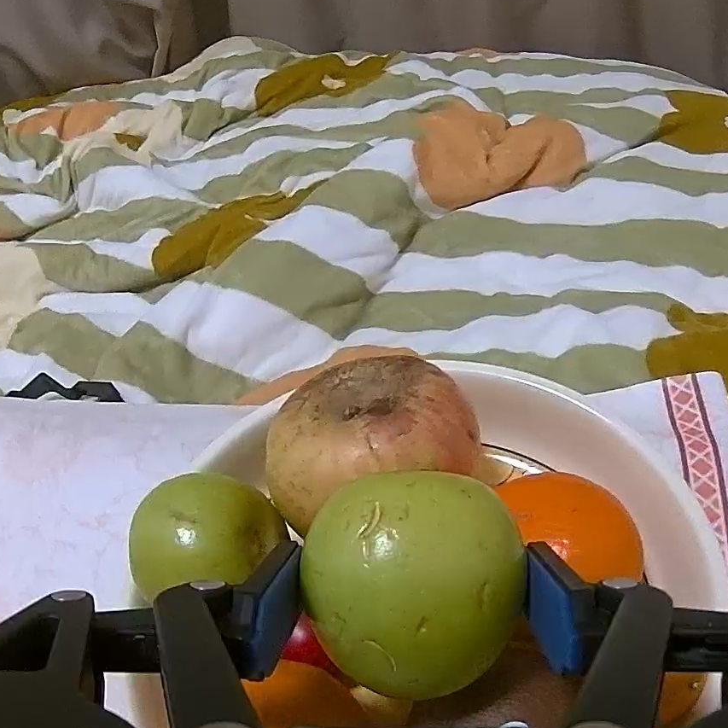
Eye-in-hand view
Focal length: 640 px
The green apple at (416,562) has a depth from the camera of 11.6 centimetres.
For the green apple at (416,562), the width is 4.5 centimetres.
